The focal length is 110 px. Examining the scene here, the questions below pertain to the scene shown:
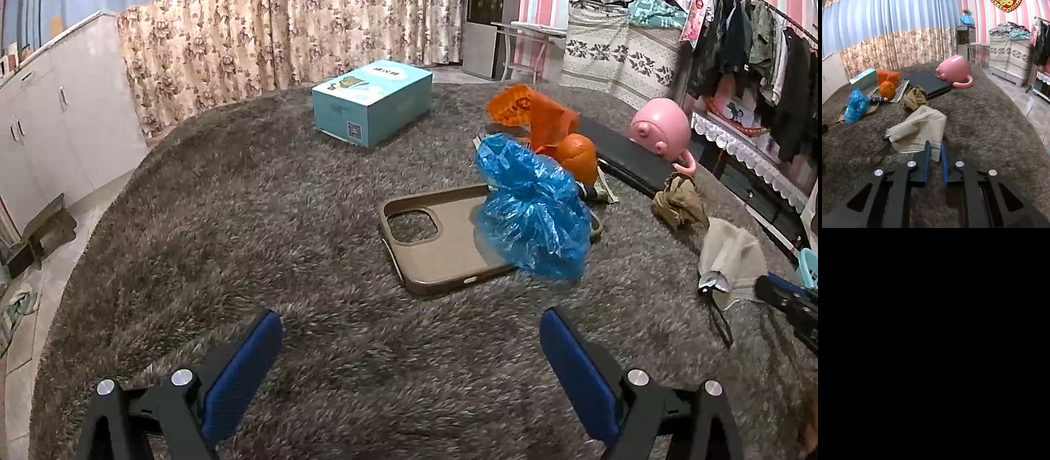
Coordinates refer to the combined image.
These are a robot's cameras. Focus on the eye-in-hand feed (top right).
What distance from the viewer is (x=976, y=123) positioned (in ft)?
0.54

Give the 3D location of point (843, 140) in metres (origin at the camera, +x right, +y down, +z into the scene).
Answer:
(-0.186, 0.052, 0.153)

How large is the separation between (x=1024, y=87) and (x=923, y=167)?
6.967ft

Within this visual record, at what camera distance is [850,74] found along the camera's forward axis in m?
1.63

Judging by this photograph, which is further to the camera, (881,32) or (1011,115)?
(881,32)

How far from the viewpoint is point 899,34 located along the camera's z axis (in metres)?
1.74

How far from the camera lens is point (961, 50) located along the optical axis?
233.9cm

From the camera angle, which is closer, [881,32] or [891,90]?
[891,90]

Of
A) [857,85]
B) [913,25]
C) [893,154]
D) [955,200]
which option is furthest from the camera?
[913,25]

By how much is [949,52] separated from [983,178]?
299.5 centimetres

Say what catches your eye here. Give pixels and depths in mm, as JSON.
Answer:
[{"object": "beige cloth", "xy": [920, 124], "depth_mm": 137}, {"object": "carpet", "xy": [987, 122], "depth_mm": 164}]

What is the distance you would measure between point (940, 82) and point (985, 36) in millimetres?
2619

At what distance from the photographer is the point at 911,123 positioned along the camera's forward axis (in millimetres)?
136

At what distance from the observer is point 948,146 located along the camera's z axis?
139 mm

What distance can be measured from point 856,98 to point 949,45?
2.87 m

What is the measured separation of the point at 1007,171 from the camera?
3.80 inches

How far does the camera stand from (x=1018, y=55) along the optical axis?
1132mm

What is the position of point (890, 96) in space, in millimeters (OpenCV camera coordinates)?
(-111, -42, 246)
